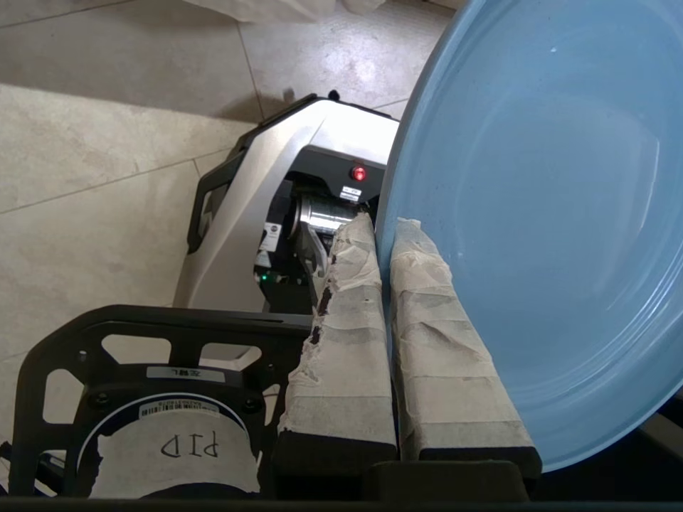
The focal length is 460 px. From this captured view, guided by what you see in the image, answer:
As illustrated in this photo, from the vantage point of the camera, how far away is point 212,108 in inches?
40.07

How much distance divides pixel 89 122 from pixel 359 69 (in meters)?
0.599

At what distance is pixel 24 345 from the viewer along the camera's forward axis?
3.537ft

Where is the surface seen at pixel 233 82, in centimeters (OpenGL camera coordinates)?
(-23.4, 37.9, -101.2)

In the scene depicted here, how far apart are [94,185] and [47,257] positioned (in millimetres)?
197

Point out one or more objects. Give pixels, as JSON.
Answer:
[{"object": "light-blue plate", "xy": [583, 212]}]

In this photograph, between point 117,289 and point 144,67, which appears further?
point 117,289

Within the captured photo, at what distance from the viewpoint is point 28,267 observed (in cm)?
102.6

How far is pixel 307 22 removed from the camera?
1012 millimetres

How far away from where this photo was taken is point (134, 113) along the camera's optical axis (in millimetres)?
977

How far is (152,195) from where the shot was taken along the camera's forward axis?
104.9 cm

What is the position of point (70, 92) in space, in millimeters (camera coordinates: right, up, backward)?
(-545, 328, -930)

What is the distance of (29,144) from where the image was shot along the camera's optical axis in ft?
3.090

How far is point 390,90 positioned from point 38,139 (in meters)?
0.775

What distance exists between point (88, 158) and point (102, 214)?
4.92 inches

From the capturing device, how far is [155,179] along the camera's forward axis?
1038mm
